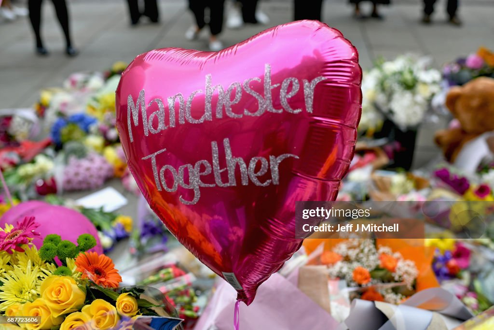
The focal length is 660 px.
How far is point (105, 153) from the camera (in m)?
2.600
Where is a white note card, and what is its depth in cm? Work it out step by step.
Position in the image: (103, 200)
Opposite edges: (75, 201), (126, 199)
Apparent size = sqrt((126 - 75)^2 + (201 - 199)^2) = 51 px
Physical size ≈ 18.6 cm
Depth = focal length * physical size / apparent size = 660 * 18.6 / 51 = 240.7 cm
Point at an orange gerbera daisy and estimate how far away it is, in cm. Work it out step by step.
Position in the image: (98, 269)
Opposite edges: (77, 256), (119, 282)
Apparent size = sqrt((119 - 77)^2 + (282 - 256)^2) = 49 px
Physical size ≈ 7.9 cm
Depth = focal length * physical size / apparent size = 660 * 7.9 / 49 = 106.4 cm
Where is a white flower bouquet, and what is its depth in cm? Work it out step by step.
Position in the image: (398, 92)
Opposite edges: (358, 127), (432, 68)
Apparent size = sqrt((432 - 358)^2 + (127 - 68)^2) = 95 px
Physical size ≈ 33.8 cm
Depth = focal length * physical size / apparent size = 660 * 33.8 / 95 = 234.8 cm
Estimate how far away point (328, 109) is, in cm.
101.9
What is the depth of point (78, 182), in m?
2.478
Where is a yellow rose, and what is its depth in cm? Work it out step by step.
Position in the image: (61, 294)
Opposite edges: (41, 282), (81, 306)
Apparent size = sqrt((81 - 41)^2 + (306 - 282)^2) = 47 px
Physical size ≈ 7.1 cm
Depth = focal length * physical size / apparent size = 660 * 7.1 / 47 = 99.7 cm
